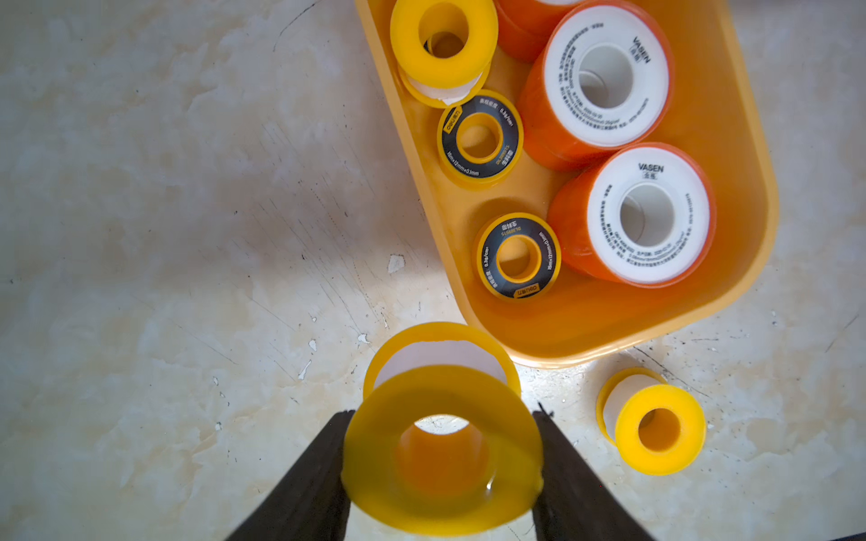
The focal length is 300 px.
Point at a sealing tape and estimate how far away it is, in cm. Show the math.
Pixel: (651, 419)
Edges: (625, 462), (672, 385)
Size in the image = sqrt((672 - 625)**2 + (462 - 385)**2) = 90 px
Physical size ~ 5.4 cm
Depth = focal length * physical size / size in the image = 300 * 5.4 / 90 = 18.0 cm
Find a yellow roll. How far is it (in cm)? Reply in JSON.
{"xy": [455, 483], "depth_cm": 8.6}
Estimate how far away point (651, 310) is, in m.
0.161
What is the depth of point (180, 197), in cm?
20.7
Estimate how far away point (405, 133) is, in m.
0.141
